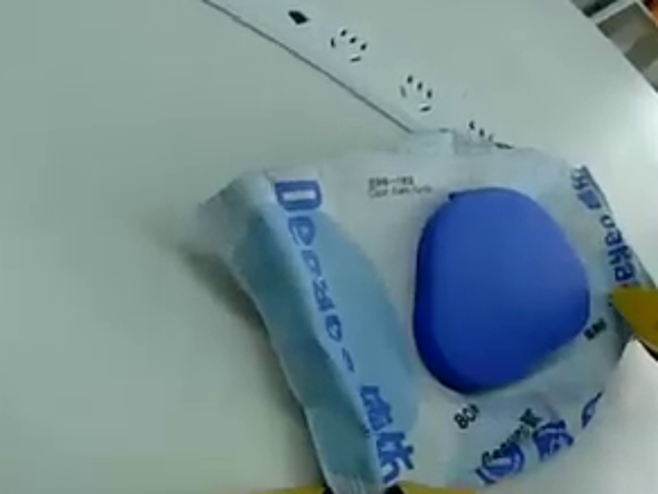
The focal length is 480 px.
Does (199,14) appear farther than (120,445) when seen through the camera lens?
Yes

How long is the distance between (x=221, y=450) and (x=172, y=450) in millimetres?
18

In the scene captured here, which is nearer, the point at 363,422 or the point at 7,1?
the point at 363,422

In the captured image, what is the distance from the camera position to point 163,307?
0.164 meters

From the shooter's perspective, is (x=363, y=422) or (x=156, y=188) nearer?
(x=363, y=422)

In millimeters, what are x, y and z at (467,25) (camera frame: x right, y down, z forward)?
(130, -216, 413)

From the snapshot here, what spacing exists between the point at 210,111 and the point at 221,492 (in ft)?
0.549

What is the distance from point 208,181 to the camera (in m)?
0.201

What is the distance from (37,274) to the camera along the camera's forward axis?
149 millimetres

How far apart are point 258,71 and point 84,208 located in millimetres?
126

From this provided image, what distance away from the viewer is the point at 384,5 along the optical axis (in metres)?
0.353

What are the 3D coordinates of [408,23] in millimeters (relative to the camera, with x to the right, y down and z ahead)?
(62, -183, 356)

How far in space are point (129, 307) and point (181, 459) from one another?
55mm

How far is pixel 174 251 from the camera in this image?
0.578ft

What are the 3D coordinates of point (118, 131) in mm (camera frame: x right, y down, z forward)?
(-93, -51, 191)

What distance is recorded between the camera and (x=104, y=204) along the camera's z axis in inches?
6.83

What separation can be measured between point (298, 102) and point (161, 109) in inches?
2.99

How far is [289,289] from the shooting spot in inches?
5.36

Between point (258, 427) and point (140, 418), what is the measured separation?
0.138 feet

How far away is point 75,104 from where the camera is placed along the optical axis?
7.34 inches

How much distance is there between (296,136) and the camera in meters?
0.236

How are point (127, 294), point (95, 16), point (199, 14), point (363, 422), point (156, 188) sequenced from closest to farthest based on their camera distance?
point (363, 422)
point (127, 294)
point (156, 188)
point (95, 16)
point (199, 14)

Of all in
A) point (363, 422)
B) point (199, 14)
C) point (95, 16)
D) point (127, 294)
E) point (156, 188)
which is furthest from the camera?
point (199, 14)
